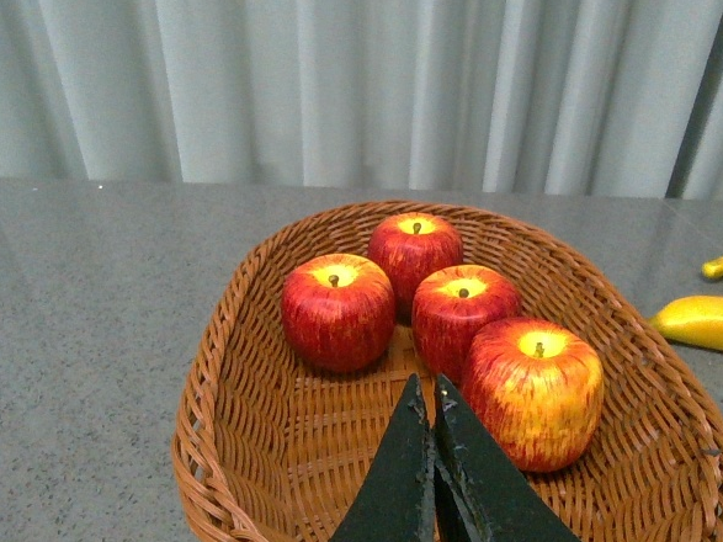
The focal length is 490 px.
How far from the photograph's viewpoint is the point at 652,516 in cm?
19.3

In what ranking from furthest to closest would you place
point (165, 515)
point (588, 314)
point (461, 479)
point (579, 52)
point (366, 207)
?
point (579, 52)
point (366, 207)
point (588, 314)
point (165, 515)
point (461, 479)

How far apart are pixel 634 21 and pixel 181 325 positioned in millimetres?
607

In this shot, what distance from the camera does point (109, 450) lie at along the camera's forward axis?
10.75 inches

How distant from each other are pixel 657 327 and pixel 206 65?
0.555 metres

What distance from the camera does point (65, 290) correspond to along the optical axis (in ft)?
1.387

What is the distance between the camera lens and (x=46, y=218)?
0.557 m

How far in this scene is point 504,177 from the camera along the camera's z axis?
64.5 centimetres

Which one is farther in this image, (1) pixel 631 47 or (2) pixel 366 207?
(1) pixel 631 47

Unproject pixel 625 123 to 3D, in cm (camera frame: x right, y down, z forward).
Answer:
(34.0, -19.0, 62.4)

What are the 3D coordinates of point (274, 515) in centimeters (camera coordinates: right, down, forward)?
(-3.7, 10.5, 20.8)

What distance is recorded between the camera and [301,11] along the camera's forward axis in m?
0.550

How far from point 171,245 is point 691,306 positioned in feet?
1.509

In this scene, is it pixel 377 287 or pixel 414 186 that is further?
pixel 414 186

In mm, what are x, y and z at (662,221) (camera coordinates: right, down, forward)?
(351, -58, 562)

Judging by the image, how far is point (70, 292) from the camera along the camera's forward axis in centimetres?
42.1

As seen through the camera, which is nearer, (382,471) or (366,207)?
(382,471)

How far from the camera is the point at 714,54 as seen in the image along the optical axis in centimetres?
56.1

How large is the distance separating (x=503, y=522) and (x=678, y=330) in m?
0.361

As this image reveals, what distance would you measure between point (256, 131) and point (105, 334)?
15.79 inches

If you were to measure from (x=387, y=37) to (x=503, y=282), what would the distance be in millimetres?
433

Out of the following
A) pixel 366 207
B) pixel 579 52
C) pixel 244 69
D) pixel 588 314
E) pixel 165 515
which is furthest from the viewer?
pixel 244 69

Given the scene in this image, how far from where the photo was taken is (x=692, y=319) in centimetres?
34.7
